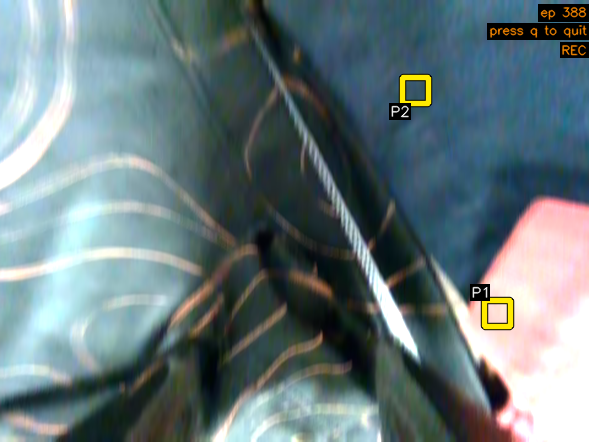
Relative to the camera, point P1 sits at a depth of 83mm.
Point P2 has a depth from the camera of 88mm.
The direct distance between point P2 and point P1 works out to 51mm.
